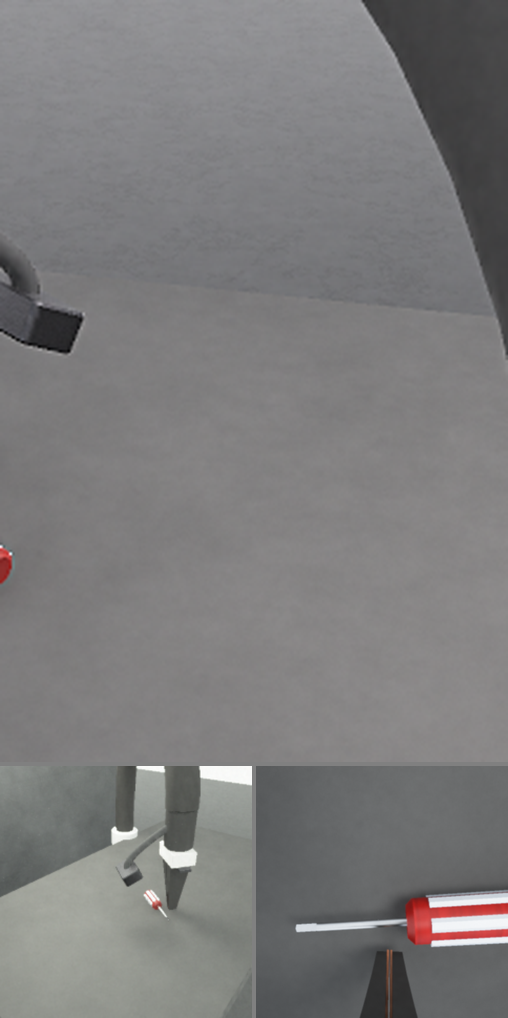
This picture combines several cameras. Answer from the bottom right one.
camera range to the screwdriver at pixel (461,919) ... 9.6 cm
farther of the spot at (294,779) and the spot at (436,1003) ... the spot at (436,1003)
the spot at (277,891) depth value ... 11.6 cm
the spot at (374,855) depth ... 10.6 cm
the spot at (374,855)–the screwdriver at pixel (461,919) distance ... 4.6 cm
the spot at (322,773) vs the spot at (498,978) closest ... the spot at (322,773)
